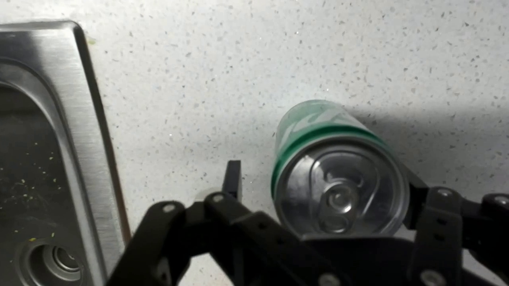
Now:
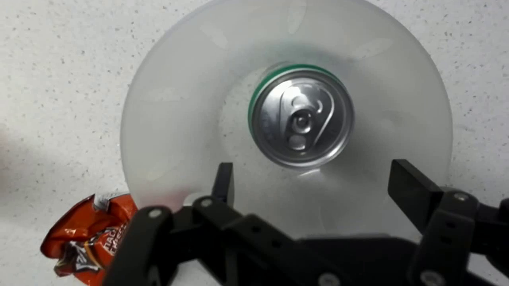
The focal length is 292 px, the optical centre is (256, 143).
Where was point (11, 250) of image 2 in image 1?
out of view
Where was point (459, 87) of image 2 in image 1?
out of view
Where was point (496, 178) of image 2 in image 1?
out of view
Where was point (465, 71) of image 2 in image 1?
out of view
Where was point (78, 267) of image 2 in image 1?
out of view
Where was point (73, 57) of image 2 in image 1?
hidden
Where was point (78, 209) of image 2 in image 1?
out of view
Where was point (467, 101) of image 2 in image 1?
out of view
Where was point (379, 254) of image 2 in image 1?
on the gripper
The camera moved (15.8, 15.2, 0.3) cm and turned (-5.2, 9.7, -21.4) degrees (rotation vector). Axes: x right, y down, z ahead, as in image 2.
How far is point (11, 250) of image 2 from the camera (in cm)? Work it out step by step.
Match in image 1: out of view, so can't triangulate
Estimated depth: about 31.2 cm
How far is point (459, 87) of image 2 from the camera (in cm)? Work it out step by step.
Match in image 1: out of view, so can't triangulate
Estimated depth: about 25.2 cm
